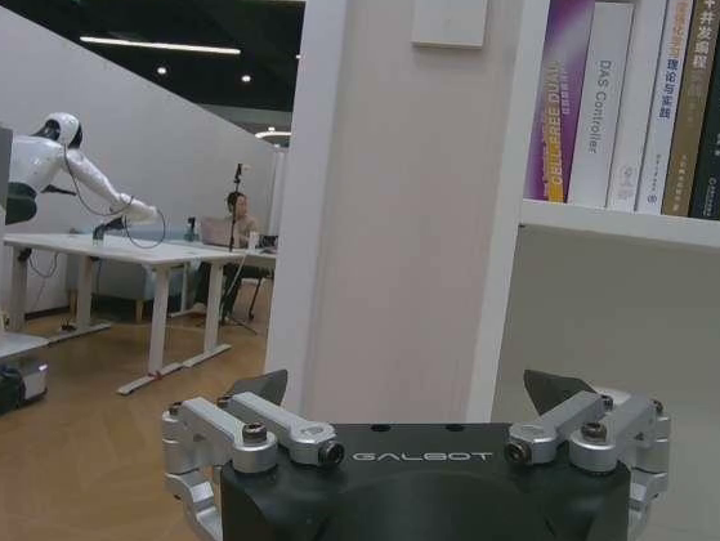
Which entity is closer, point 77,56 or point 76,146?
point 76,146

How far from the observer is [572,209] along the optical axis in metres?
0.359

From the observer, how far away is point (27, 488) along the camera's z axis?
1818 millimetres

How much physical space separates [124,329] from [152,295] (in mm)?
332

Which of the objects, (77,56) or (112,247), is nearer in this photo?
(112,247)

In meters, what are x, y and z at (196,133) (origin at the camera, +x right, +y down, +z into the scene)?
(-1.792, -1.507, 5.566)

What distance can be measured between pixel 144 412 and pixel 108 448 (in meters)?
0.376

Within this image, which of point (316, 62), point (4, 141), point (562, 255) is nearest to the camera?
point (562, 255)

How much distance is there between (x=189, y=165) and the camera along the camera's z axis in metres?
5.497

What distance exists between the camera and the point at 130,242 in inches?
130.12

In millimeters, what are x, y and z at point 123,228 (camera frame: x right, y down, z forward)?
(-1484, -264, 3205)

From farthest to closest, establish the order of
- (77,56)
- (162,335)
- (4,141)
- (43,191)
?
(77,56)
(162,335)
(43,191)
(4,141)

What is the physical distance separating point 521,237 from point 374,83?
0.262 metres

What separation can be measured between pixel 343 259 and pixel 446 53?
284 millimetres

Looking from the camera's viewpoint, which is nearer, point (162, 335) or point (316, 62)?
point (316, 62)

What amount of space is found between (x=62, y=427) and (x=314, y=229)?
2.213 metres

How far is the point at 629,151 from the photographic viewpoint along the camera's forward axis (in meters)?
0.394

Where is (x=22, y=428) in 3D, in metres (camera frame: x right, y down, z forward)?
(-1.461, 0.684, 2.239)

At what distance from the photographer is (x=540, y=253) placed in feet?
1.929

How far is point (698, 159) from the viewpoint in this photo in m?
0.386

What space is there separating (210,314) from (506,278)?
3.401m

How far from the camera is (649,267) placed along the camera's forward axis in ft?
1.860

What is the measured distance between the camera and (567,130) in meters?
0.408
